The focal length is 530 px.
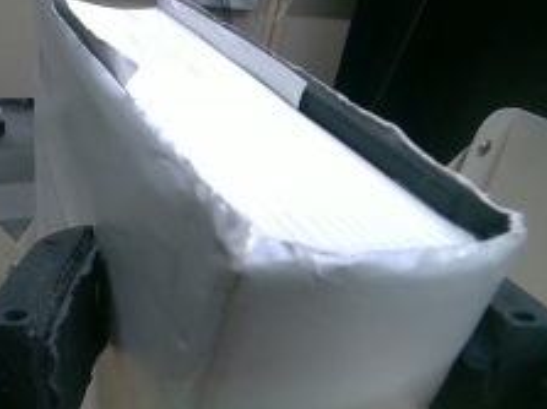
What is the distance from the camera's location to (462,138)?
57.24 inches

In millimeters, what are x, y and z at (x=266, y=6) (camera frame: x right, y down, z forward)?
(-27, -550, 1526)

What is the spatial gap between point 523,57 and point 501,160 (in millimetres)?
1058

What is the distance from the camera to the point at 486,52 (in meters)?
1.325

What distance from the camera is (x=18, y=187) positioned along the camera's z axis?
1509 millimetres

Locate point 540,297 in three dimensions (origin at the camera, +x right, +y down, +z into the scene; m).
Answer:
(0.139, 0.050, 0.304)

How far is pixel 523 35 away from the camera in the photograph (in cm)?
124.3

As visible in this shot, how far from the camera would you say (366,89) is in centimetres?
151.1

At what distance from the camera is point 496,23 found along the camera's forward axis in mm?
1294

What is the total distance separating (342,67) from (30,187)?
38.26 inches

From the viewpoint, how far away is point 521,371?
75 mm

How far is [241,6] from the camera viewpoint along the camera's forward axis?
1.471 meters

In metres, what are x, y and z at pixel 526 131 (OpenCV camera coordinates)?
(0.128, -0.037, 0.303)

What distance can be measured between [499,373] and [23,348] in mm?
62

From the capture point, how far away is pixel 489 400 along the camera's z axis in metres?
0.076
